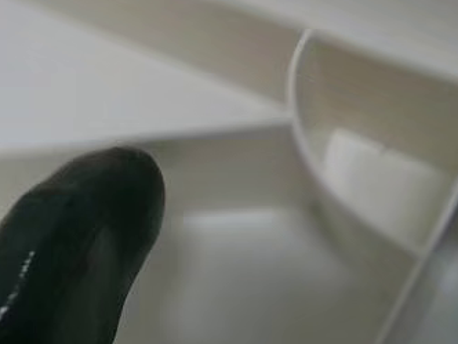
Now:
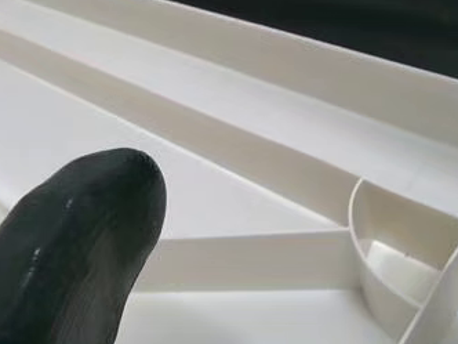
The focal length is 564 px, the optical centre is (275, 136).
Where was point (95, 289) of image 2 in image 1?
on the gripper
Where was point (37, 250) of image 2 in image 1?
on the gripper
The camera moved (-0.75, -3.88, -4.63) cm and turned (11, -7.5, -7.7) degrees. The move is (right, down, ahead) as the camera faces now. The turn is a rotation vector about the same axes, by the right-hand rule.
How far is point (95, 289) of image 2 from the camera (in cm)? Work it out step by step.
Match in image 1: it moves with the camera, so can't triangulate
Depth by eye ≈ 7.1 cm
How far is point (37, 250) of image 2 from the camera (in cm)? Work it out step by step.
Match in image 1: it moves with the camera, so can't triangulate
Depth by eye ≈ 6.3 cm
